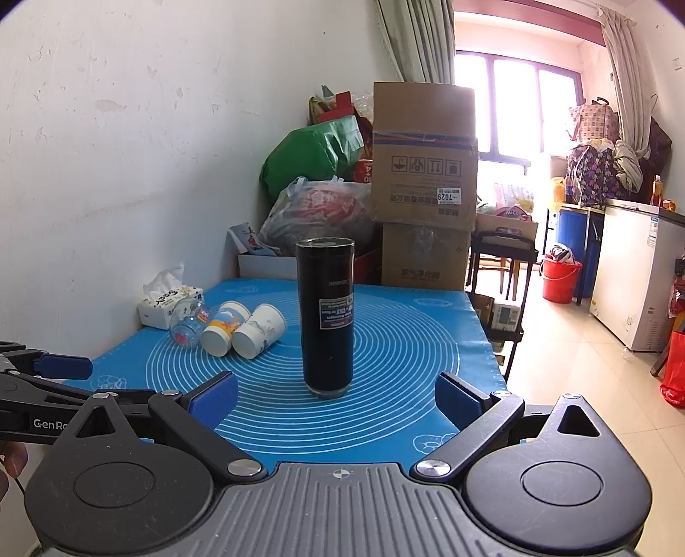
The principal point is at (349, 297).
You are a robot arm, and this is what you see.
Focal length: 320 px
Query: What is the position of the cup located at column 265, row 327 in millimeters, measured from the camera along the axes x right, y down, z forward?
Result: -123, 43, 502
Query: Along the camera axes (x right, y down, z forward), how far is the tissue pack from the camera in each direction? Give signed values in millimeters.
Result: -381, 22, 576
